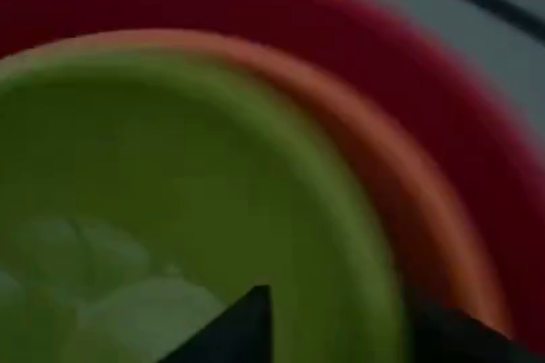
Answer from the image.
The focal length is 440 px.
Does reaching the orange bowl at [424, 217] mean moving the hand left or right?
right

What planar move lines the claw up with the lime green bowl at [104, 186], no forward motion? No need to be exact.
left: 8cm / up: 1cm

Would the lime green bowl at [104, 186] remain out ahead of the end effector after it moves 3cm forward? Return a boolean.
true

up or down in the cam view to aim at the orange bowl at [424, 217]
up

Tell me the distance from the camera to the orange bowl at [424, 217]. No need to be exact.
11cm

